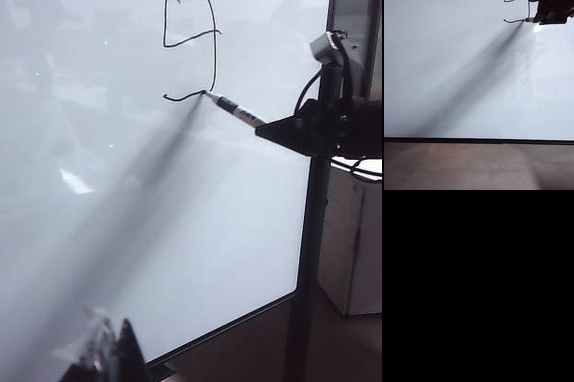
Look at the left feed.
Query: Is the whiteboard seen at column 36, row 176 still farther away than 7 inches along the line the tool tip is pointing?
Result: Yes
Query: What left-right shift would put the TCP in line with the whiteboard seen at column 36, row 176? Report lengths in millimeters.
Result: 120 millimeters left
